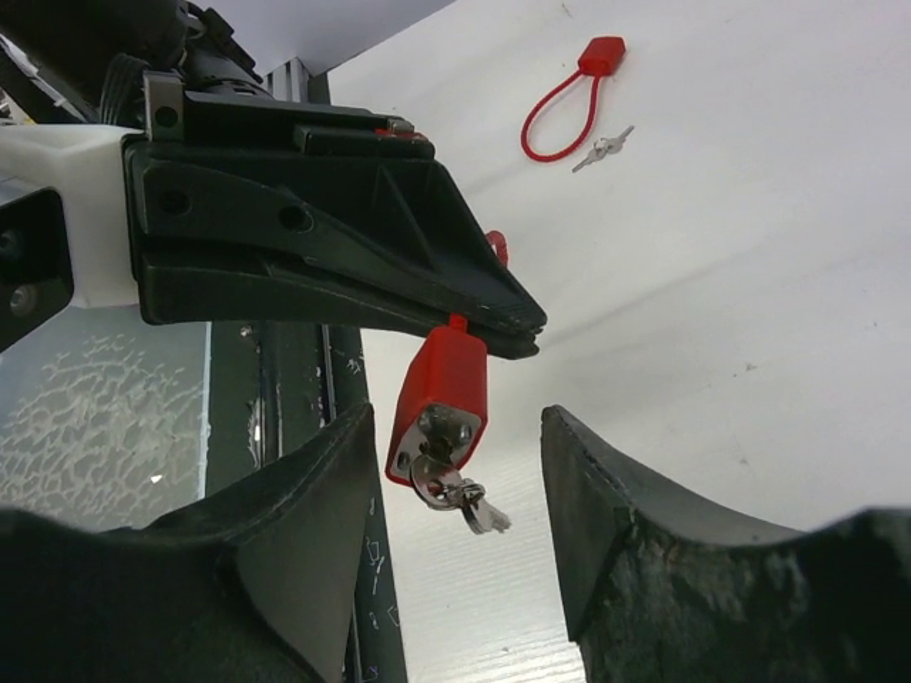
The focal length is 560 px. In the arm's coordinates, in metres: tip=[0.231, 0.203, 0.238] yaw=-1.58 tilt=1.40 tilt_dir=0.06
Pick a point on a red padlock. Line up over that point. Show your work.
Red padlock: pixel (444, 390)
Going straight down, the gripper lands at: (458, 417)
Offset right in the image ≈ -0.002 m
Offset up in the image ≈ 0.006 m
Image right, in the arm's axes = (cos(yaw), sin(yaw)) = (cos(-1.58), sin(-1.58)) = (-0.009, -1.000)
Image up, in the arm's axes = (-sin(yaw), cos(yaw)) = (1.000, -0.009)
Move = offset right × image right + offset up × image up = -0.002 × (-0.009, -1.000) + 0.006 × (1.000, -0.009) = (0.006, 0.002) m
Goal = tip + move = (0.231, 0.203) + (0.006, 0.002) = (0.237, 0.205) m
Distance to move = √(0.006² + 0.002²) = 0.006 m
Lined up before the move (within 0.02 m)? 0.006 < 0.02, so yes
